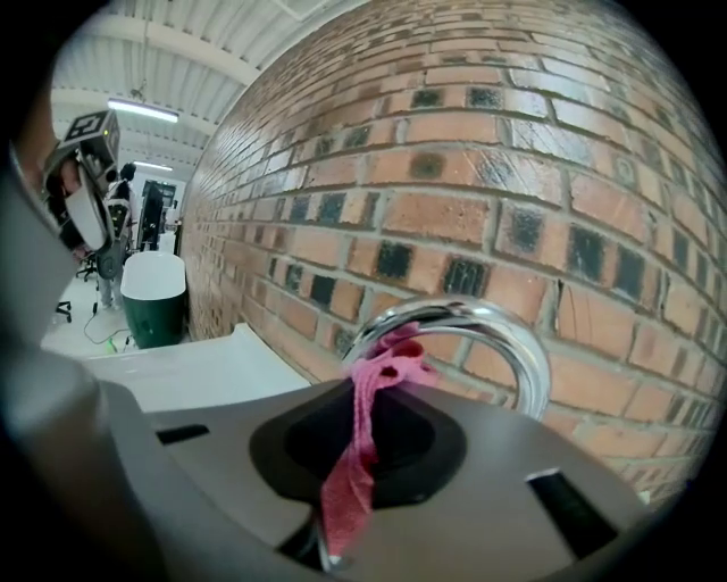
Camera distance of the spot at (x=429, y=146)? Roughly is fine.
Estimated at 16cm.
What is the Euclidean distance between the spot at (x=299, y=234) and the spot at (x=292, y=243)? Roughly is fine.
About 2cm, straight-line.
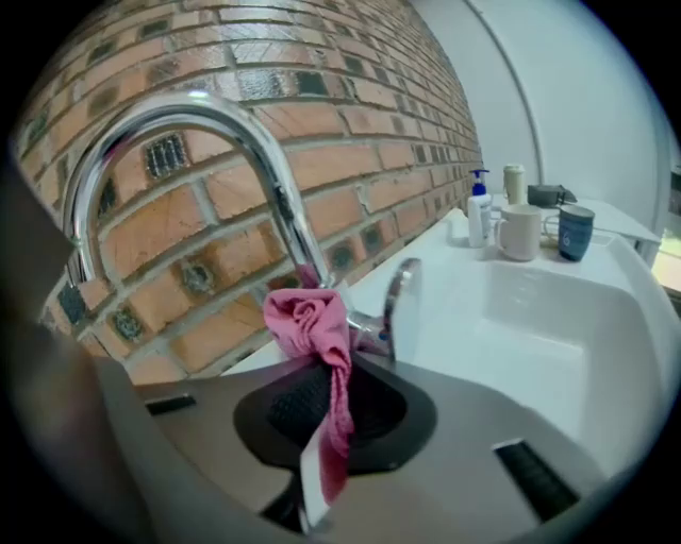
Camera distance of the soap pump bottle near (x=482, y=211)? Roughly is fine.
Estimated at 26cm.
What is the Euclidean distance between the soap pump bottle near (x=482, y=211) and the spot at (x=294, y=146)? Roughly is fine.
About 37cm, straight-line.
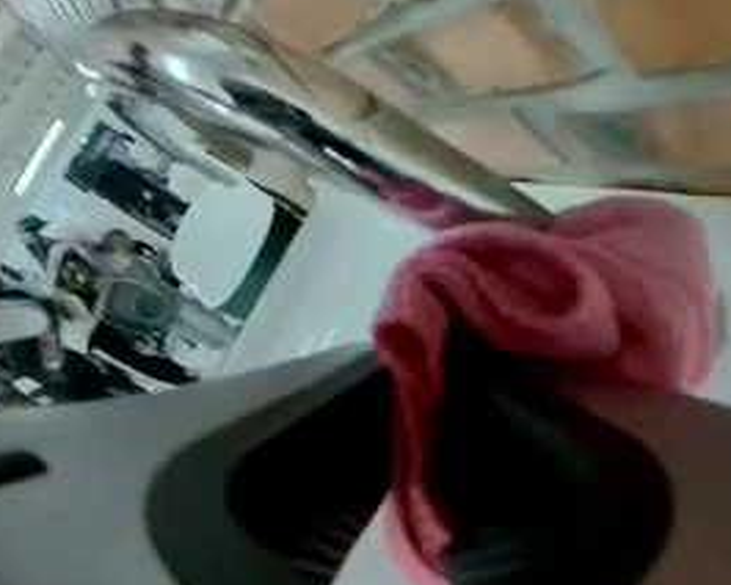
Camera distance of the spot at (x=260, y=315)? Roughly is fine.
Estimated at 61cm.
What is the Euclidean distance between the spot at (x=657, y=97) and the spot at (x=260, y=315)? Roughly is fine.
About 57cm, straight-line.
